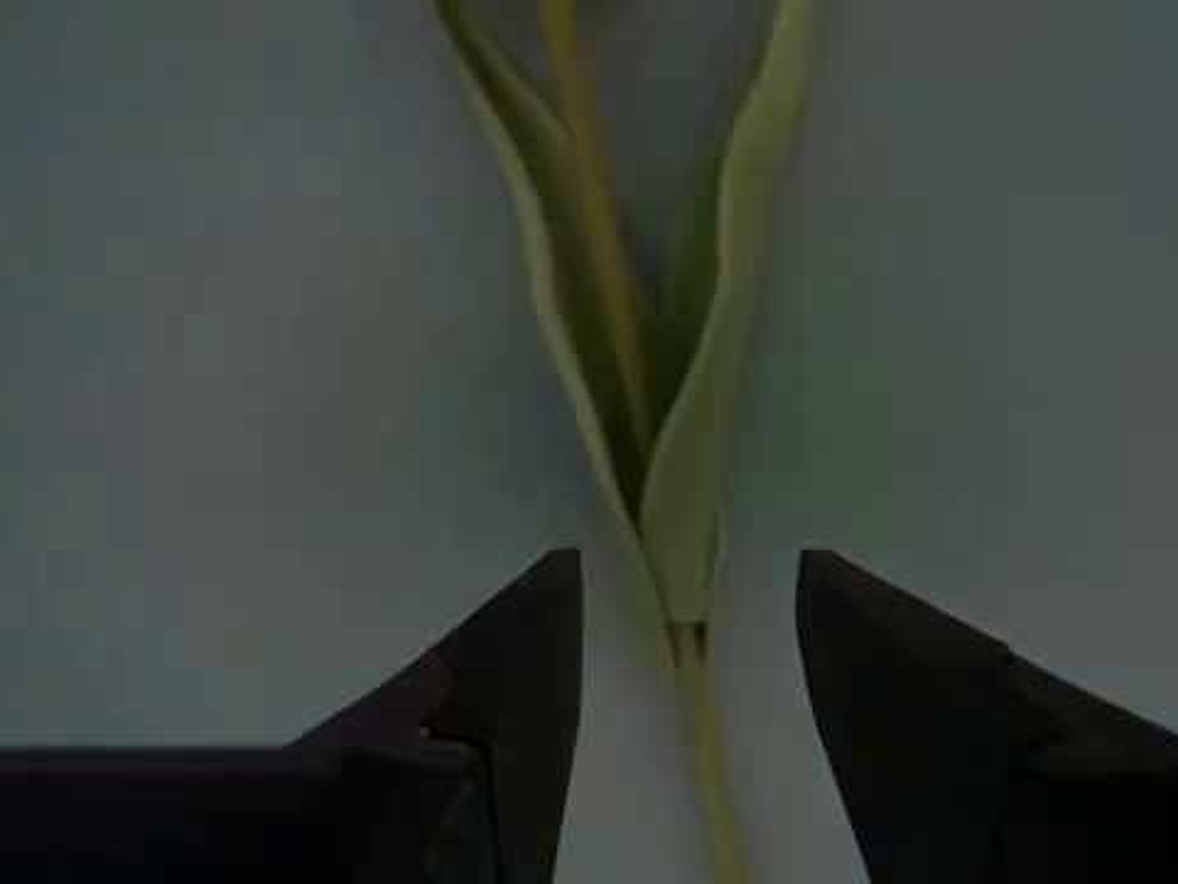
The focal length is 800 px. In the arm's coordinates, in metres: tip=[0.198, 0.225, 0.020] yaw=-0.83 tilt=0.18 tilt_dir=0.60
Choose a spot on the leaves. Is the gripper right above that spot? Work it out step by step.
Leaves: at (666, 369)
Where the gripper would land: (680, 544)
Error right in the picture ~ -0.003 m
Error up in the picture ~ 0.028 m
Picture right, in the arm's axes = (cos(yaw), sin(yaw)) = (cos(-0.83), sin(-0.83)) = (0.675, -0.738)
Picture up, in the arm's axes = (-sin(yaw), cos(yaw)) = (0.738, 0.675)
Move = error right * picture right + error up * picture up = -0.003 * (0.675, -0.738) + 0.028 * (0.738, 0.675) = (0.019, 0.021) m
New position = tip + move = (0.198, 0.225) + (0.019, 0.021) = (0.217, 0.246) m
Distance to move = sqrt(0.019**2 + 0.021**2) = 0.028 m
Lined up (within 0.02 m)? 0.028 >= 0.02, so no
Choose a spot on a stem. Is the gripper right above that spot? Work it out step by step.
Stem: at (698, 730)
Where the gripper would land: (680, 544)
Error right in the picture ~ 0.004 m
Error up in the picture ~ -0.037 m
Picture right, in the arm's axes = (cos(yaw), sin(yaw)) = (cos(-0.83), sin(-0.83)) = (0.675, -0.738)
Picture up, in the arm's axes = (-sin(yaw), cos(yaw)) = (0.738, 0.675)
Move = error right * picture right + error up * picture up = 0.004 * (0.675, -0.738) + (-0.037) * (0.738, 0.675) = (-0.025, -0.028) m
New position = tip + move = (0.198, 0.225) + (-0.025, -0.028) = (0.173, 0.197) m
Distance to move = sqrt((-0.025)**2 + (-0.028)**2) = 0.038 m
Lined up (within 0.02 m)? 0.038 >= 0.02, so no
